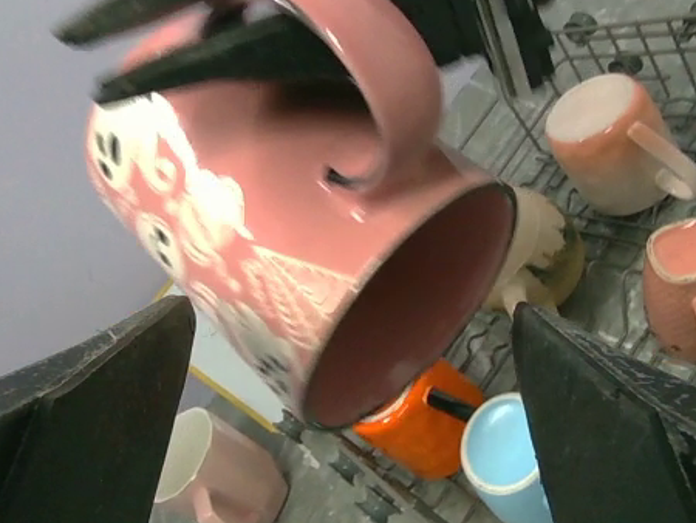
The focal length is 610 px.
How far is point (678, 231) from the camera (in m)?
0.366
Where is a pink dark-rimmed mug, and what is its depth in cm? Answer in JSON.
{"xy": [339, 279], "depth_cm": 13.0}
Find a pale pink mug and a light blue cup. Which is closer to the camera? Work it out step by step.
Pale pink mug: at (220, 477), depth ≈ 49.5 cm
Light blue cup: at (498, 449), depth ≈ 33.4 cm
Compare the depths: 33.4 < 49.5
Closer: light blue cup
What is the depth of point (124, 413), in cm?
10.9
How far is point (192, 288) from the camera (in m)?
0.164
